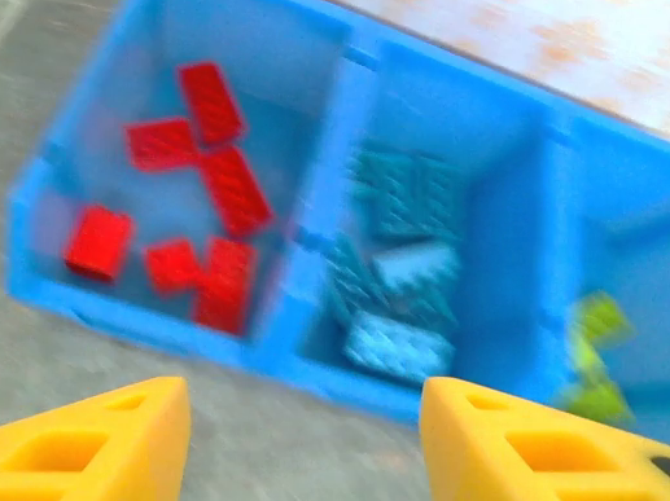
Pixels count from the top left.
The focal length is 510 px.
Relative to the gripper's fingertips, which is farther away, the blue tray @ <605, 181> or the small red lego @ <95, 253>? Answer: blue tray
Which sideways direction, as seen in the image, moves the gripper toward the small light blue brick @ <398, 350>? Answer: right
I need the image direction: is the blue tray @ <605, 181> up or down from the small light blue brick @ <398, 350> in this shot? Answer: up
